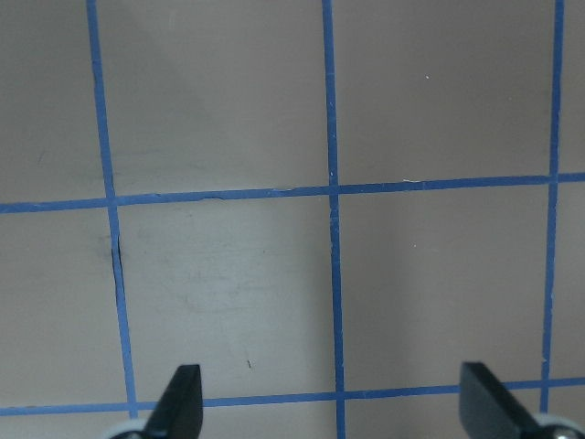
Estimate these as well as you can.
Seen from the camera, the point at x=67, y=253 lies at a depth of 46.4 centimeters.
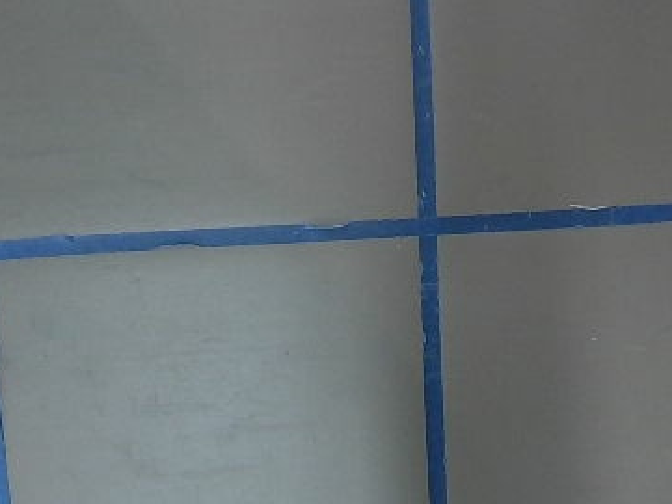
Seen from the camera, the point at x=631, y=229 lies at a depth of 45.9 centimeters.
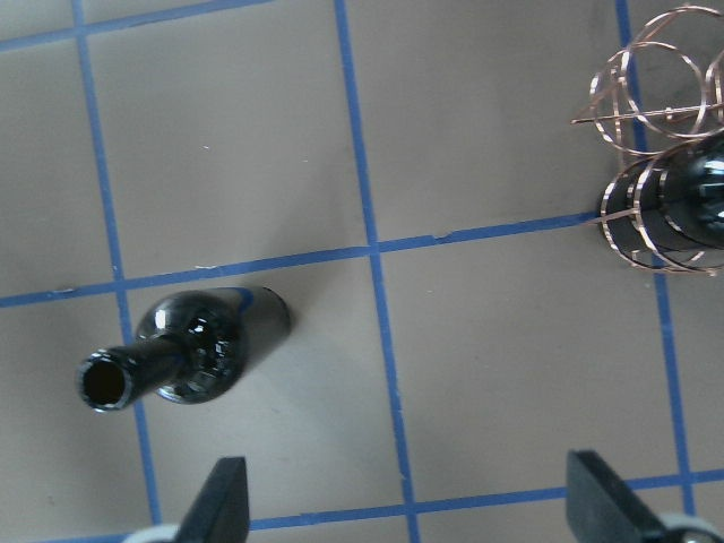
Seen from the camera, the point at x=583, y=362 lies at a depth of 46.7 centimeters.
